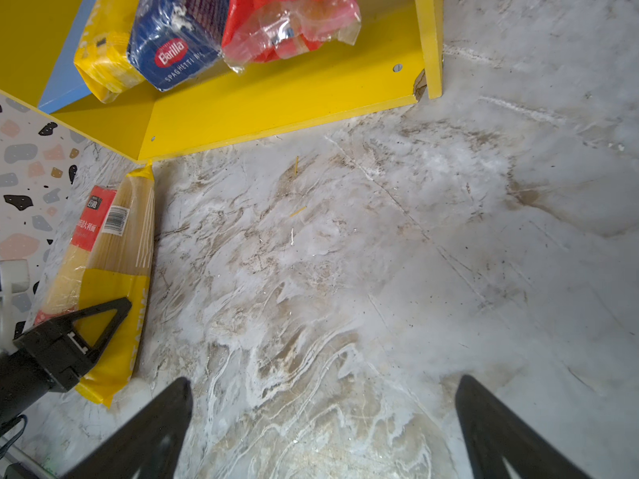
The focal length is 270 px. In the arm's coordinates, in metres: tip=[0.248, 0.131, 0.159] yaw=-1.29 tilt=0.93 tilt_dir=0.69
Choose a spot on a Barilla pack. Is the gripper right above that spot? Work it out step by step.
Barilla pack: pixel (174, 47)
Going straight down, the gripper lands at: (406, 363)
Error right in the picture ≈ -0.093 m
Error up in the picture ≈ 0.185 m
Picture right, in the arm's axes = (cos(yaw), sin(yaw)) = (cos(-1.29), sin(-1.29)) = (0.277, -0.961)
Picture up, in the arm's axes = (-sin(yaw), cos(yaw)) = (0.961, 0.277)
Move = error right * picture right + error up * picture up = -0.093 * (0.277, -0.961) + 0.185 * (0.961, 0.277) = (0.152, 0.141) m
Target = tip + move = (0.248, 0.131) + (0.152, 0.141) = (0.400, 0.272) m
Distance to move = sqrt(0.152^2 + 0.141^2) = 0.207 m
Lined up (within 0.02 m)? 0.207 >= 0.02, so no
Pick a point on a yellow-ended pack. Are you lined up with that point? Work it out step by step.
Yellow-ended pack: pixel (110, 75)
Going straight down, the gripper lands at: (406, 363)
Error right in the picture ≈ -0.175 m
Error up in the picture ≈ 0.205 m
Picture right, in the arm's axes = (cos(yaw), sin(yaw)) = (cos(-1.29), sin(-1.29)) = (0.277, -0.961)
Picture up, in the arm's axes = (-sin(yaw), cos(yaw)) = (0.961, 0.277)
Move = error right * picture right + error up * picture up = -0.175 * (0.277, -0.961) + 0.205 * (0.961, 0.277) = (0.149, 0.225) m
Target = tip + move = (0.248, 0.131) + (0.149, 0.225) = (0.397, 0.356) m
Distance to move = sqrt(0.149^2 + 0.225^2) = 0.270 m
Lined up (within 0.02 m)? 0.270 >= 0.02, so no
